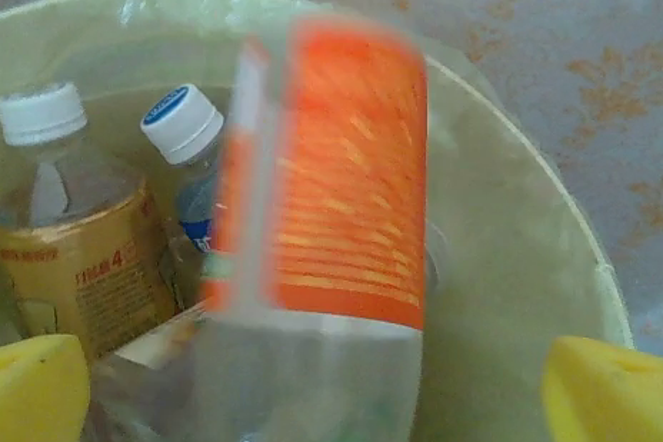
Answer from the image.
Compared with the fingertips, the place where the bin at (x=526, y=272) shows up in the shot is higher.
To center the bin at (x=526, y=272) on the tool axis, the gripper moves 7.7 cm to the right and 5.6 cm down.
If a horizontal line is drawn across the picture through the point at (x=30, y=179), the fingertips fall below it.
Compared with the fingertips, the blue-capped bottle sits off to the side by 5.1 cm to the left.
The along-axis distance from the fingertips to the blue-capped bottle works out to 13.1 cm.
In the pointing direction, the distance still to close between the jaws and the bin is 9.5 cm.
